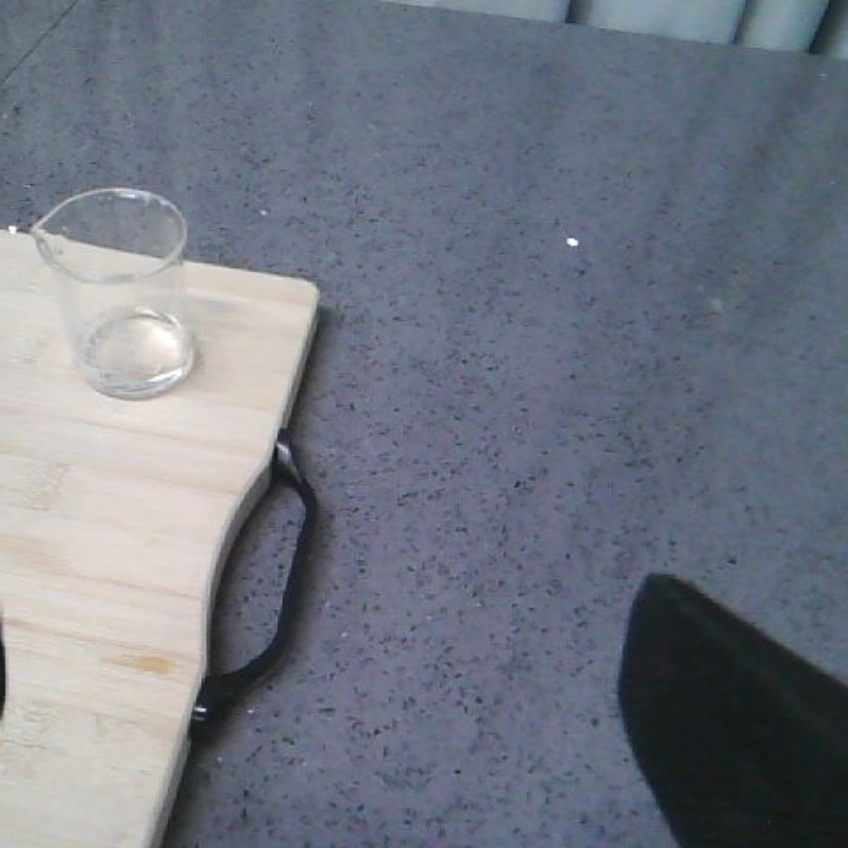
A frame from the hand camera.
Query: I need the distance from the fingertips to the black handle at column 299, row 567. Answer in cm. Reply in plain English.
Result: About 16.4 centimeters.
